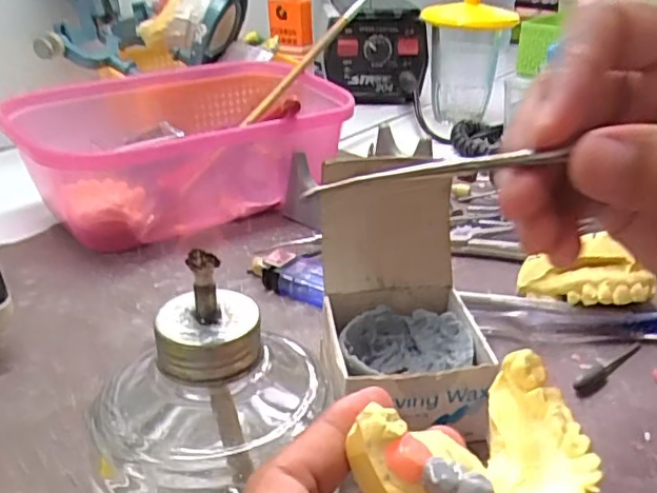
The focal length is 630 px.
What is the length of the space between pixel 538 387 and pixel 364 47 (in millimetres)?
513

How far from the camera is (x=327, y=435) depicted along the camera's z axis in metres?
0.159

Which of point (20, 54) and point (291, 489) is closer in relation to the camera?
point (291, 489)

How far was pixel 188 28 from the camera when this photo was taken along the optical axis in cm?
46.4

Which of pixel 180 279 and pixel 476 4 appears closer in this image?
pixel 180 279

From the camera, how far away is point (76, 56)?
470 mm

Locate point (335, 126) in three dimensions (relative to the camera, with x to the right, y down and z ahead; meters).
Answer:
(0.005, -0.073, 0.393)

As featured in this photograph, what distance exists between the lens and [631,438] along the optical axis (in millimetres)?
228

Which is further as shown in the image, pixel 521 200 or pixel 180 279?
pixel 180 279

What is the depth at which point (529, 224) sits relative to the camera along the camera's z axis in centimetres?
17.3

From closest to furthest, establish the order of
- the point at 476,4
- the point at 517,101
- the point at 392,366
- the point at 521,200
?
the point at 521,200 < the point at 392,366 < the point at 517,101 < the point at 476,4

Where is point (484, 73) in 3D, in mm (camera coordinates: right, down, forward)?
(142, -156, 576)

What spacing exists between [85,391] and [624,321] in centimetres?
23.4

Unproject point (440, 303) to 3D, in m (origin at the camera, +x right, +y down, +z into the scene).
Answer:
(0.046, 0.024, 0.258)

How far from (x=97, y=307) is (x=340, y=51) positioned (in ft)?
1.337

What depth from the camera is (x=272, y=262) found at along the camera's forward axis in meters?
0.323

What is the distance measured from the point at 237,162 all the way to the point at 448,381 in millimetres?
251

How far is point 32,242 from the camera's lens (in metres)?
0.364

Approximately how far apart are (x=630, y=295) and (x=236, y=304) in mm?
190

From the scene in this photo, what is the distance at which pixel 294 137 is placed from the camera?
1.268ft

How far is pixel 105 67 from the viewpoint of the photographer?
48.6cm

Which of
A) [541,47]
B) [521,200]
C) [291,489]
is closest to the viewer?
[291,489]

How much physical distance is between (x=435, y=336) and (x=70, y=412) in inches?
5.57
